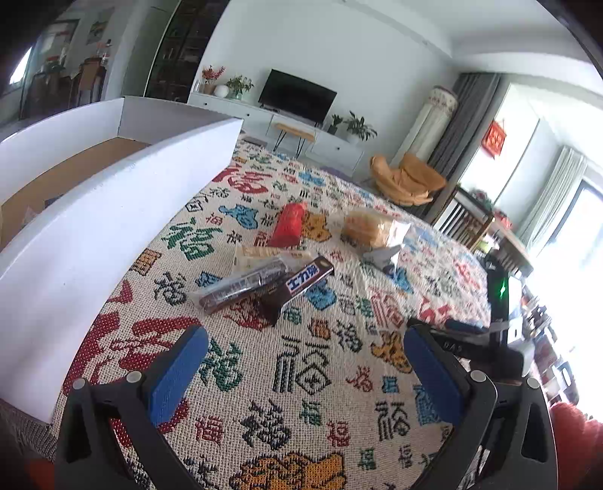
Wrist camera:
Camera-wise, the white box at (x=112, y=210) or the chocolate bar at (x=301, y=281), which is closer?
The white box.
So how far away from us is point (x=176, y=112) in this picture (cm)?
33.2 cm.
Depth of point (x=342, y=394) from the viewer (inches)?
6.9 in.
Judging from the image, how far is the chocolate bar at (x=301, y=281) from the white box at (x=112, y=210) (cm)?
18.1 cm.
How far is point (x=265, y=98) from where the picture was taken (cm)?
236.4 cm.
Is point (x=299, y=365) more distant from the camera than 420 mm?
No.
